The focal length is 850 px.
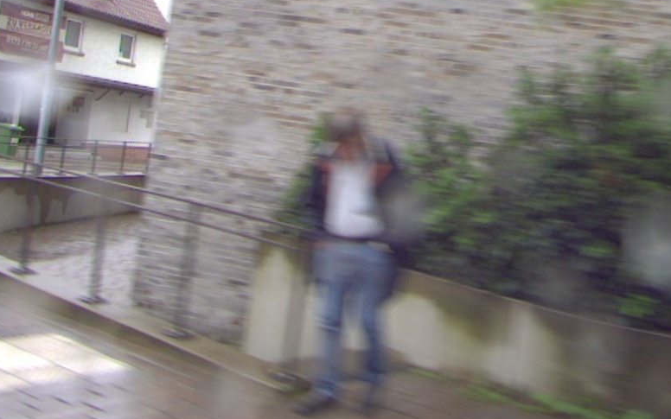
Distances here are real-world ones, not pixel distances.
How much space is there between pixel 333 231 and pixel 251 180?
13.4 ft

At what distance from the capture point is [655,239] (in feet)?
16.1

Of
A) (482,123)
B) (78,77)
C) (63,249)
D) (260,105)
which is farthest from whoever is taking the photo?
(78,77)

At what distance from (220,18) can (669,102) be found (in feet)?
15.1

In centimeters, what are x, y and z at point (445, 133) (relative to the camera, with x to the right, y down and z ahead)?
(91, -60, 690)

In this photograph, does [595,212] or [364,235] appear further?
[595,212]

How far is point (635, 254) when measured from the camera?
5.03 m

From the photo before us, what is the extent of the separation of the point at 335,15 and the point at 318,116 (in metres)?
0.96

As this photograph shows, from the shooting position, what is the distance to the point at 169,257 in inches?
347

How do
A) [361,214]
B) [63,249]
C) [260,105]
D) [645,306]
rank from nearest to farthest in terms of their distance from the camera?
[361,214]
[645,306]
[260,105]
[63,249]

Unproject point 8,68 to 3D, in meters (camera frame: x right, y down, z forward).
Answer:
(-10.65, -4.49, 29.35)

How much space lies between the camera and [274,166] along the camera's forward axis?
28.0ft

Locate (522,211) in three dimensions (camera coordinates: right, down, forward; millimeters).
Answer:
(1237, 15, 5534)

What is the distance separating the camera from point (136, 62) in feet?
124

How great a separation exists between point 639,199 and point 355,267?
2294 mm

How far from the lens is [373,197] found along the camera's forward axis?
446cm

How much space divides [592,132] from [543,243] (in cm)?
93

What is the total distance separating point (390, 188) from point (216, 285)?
459 cm

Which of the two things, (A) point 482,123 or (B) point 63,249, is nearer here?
(A) point 482,123

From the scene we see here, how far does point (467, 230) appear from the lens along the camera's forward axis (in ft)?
19.2

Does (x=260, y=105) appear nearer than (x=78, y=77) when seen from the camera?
Yes

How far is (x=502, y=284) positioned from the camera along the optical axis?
5680 mm

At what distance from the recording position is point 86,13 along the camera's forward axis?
111 ft
